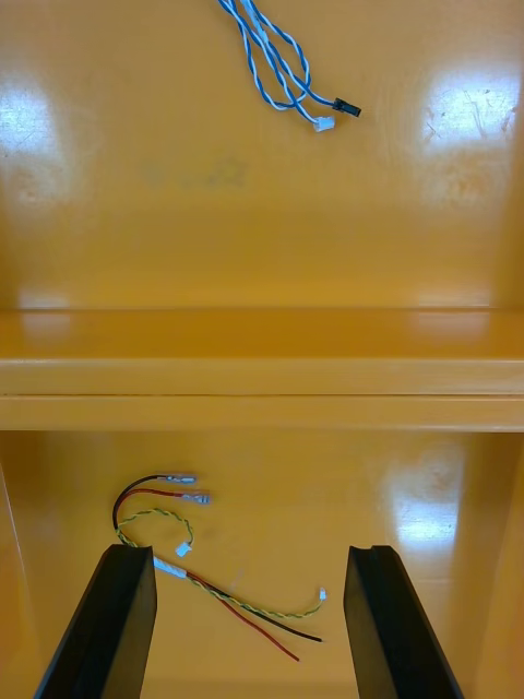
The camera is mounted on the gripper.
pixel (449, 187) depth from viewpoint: 200 mm
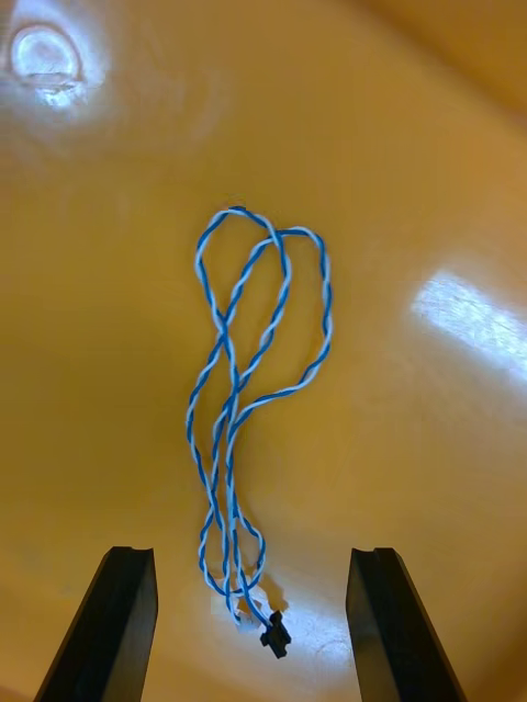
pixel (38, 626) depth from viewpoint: 164 mm
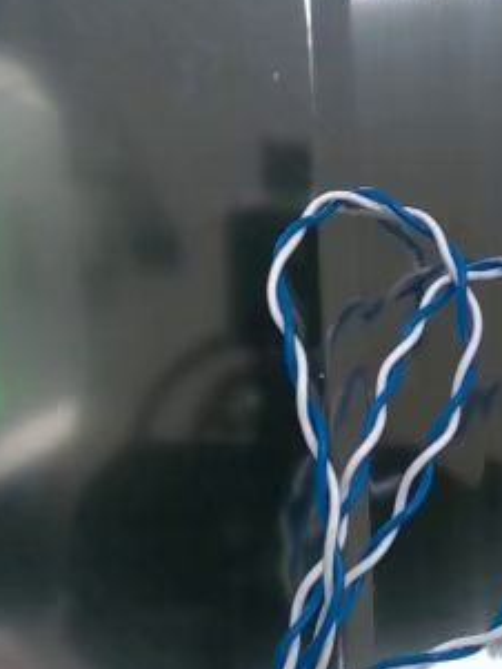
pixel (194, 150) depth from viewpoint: 122 mm
